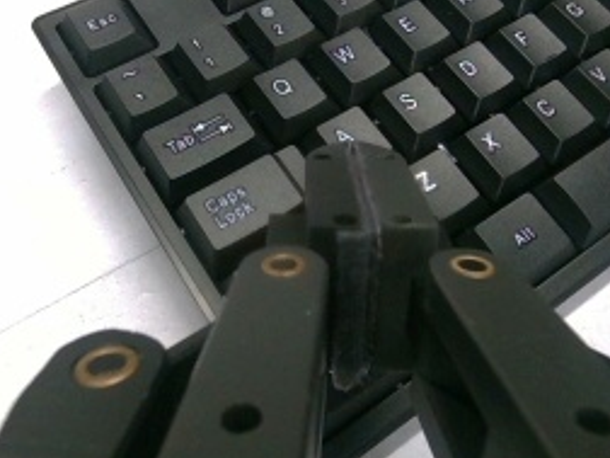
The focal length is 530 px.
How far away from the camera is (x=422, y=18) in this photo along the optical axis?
0.134m

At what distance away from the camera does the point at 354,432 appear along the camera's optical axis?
0.095m

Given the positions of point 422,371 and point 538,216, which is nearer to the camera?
point 422,371

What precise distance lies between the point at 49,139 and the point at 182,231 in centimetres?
5.3

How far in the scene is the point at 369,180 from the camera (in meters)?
0.088

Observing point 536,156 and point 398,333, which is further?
point 536,156

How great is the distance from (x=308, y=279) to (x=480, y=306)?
22mm

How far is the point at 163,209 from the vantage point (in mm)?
112

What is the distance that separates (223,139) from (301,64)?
0.103 feet

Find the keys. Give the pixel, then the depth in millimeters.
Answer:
(478, 71), 127 millimeters

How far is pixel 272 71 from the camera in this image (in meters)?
0.124

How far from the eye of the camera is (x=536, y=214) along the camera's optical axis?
11.4 centimetres

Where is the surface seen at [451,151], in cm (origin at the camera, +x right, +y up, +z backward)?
(3.5, 1.8, -12.3)

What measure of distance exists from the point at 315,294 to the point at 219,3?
0.099 metres

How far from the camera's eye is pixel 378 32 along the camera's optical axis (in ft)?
0.443

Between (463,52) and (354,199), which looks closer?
(354,199)

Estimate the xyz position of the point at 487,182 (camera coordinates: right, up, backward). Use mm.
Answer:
(41, 10, -118)

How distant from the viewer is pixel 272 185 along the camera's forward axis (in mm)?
112
